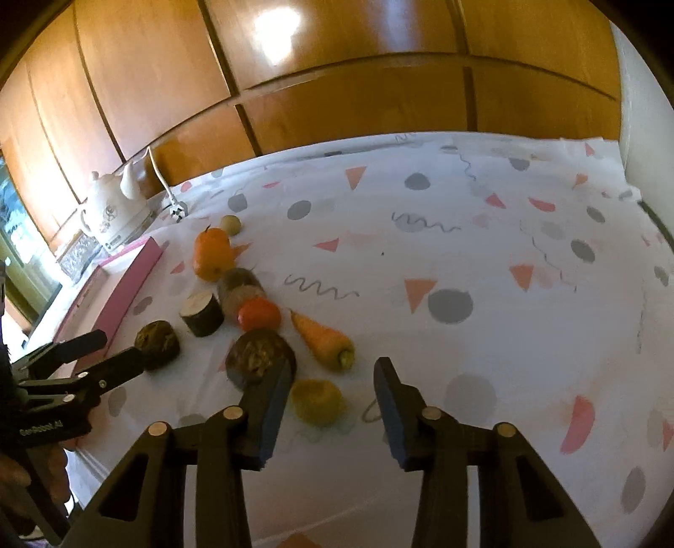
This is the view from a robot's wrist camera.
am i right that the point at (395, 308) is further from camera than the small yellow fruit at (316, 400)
yep
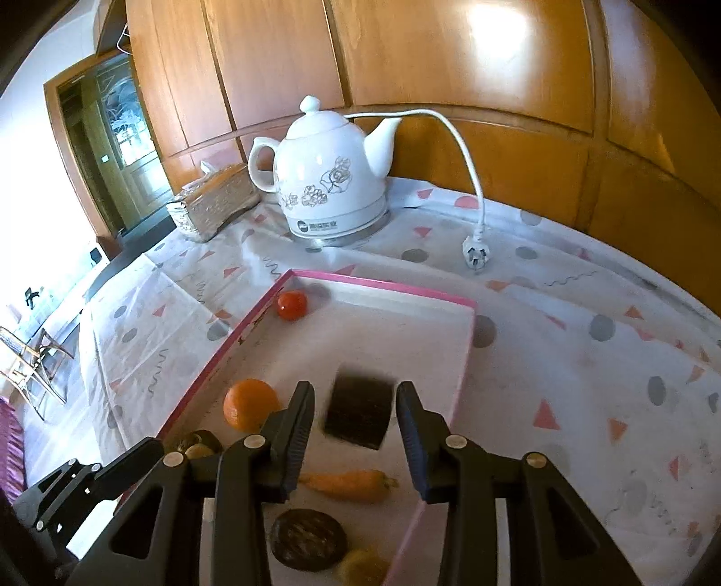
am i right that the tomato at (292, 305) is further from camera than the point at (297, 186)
nope
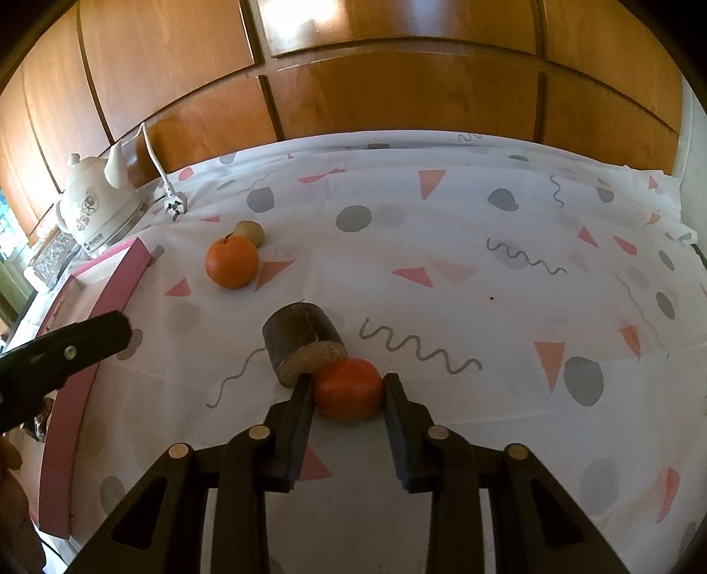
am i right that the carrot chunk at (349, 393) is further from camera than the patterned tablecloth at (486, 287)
nope
